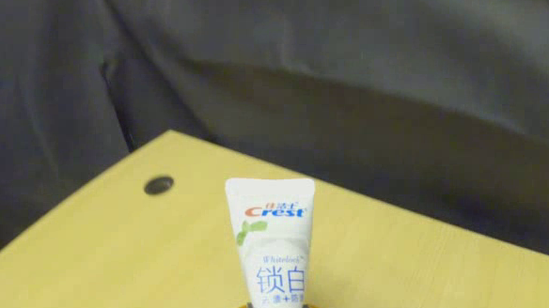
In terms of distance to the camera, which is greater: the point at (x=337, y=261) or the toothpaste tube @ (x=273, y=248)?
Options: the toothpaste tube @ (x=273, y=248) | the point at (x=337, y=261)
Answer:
the point at (x=337, y=261)
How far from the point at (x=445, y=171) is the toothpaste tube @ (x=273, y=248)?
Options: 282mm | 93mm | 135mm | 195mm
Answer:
282mm
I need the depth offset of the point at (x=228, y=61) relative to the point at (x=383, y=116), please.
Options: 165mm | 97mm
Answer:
97mm
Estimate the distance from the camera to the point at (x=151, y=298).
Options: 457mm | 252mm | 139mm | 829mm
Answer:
252mm
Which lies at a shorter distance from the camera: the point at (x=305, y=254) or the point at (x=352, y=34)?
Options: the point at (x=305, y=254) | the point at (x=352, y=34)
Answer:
the point at (x=305, y=254)
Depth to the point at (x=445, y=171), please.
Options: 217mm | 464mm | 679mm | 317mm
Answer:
317mm
